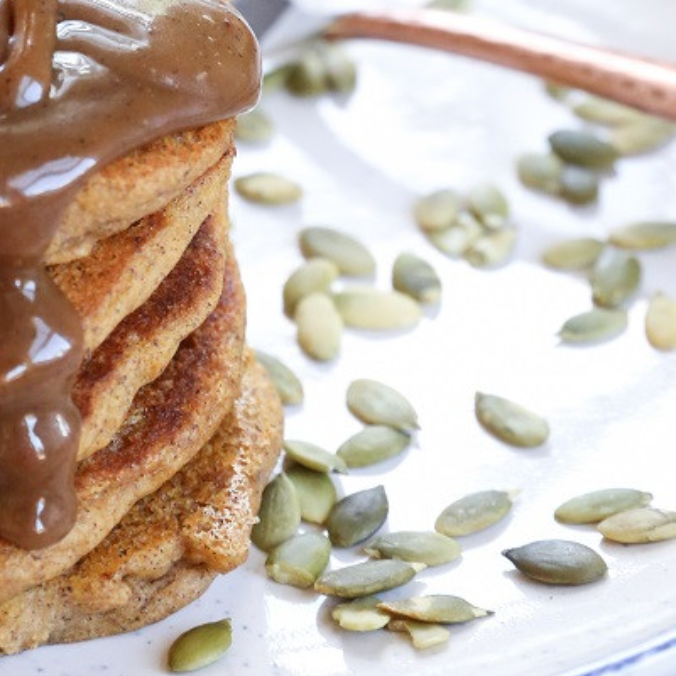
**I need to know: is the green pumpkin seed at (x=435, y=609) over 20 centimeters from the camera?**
yep

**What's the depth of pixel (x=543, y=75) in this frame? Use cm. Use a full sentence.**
Seen from the camera, pixel (x=543, y=75) lies at a depth of 49.8 centimeters.

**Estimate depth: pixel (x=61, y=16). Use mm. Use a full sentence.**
Measured from the camera, pixel (x=61, y=16) is 408 millimeters away.

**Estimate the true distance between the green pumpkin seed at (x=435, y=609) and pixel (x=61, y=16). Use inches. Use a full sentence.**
The estimated distance from pixel (x=61, y=16) to the green pumpkin seed at (x=435, y=609) is 3.5 inches.

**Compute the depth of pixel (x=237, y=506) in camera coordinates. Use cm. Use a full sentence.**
Measured from the camera, pixel (x=237, y=506) is 41.7 centimeters away.

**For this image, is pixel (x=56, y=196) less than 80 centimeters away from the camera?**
yep

